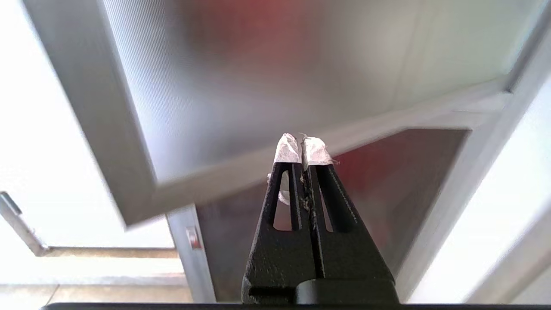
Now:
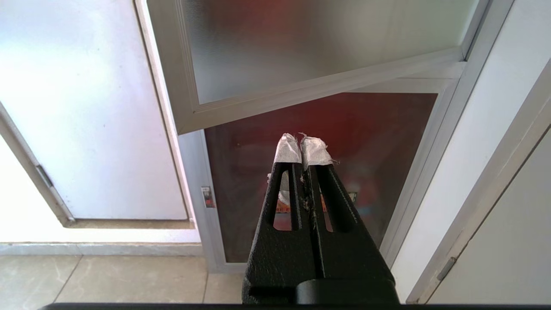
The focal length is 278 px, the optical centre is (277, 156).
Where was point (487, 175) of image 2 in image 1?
[533, 230]
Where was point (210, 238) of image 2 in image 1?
[197, 278]
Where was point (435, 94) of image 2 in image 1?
[469, 131]
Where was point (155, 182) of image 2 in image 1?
hidden
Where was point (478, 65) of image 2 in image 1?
[527, 96]
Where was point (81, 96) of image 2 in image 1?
[47, 117]
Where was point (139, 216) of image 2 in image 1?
[121, 244]
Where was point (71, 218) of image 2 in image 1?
[45, 246]
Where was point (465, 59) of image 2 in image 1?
[510, 90]
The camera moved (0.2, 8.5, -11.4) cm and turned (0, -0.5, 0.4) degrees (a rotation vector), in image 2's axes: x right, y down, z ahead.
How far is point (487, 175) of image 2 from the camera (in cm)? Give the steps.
In image 1: (533, 230)
Lens distortion: small
With the camera's turn undone = (533, 230) rotated by (0, 0.5, -0.4) degrees = (538, 229)
Shift in y = 229 − 175 = 54 px
Pixels from centre = 229 − 156 = 73 px
Depth = (focal length × move down − pixels from centre × move ahead) / shift = (278 × 8.5 − 73 × (-11.4)) / 54 = (2363 − (-832.2)) / 54 = 3195.2 / 54 = 59.2 cm
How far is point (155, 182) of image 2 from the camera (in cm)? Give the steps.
In image 1: hidden, so can't triangulate
Estimated depth ≈ 105.1 cm
